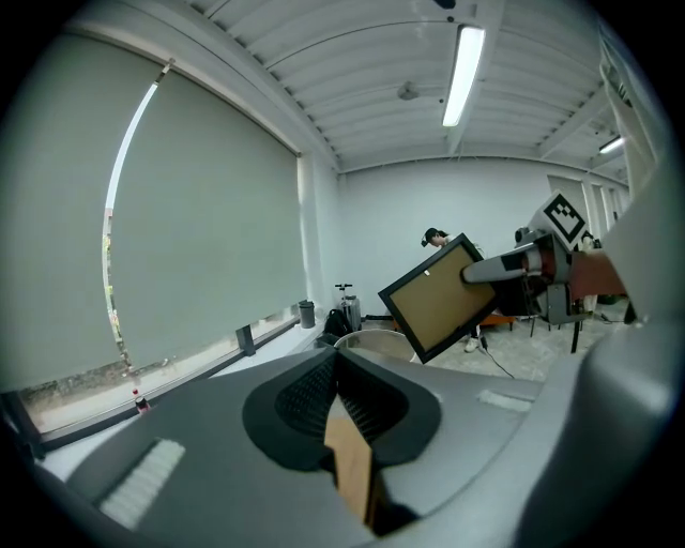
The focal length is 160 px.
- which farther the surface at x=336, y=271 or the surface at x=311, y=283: The surface at x=336, y=271
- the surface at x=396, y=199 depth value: 2.6 m
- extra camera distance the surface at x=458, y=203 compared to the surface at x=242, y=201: 1.1 m
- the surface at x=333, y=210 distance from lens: 2.4 m
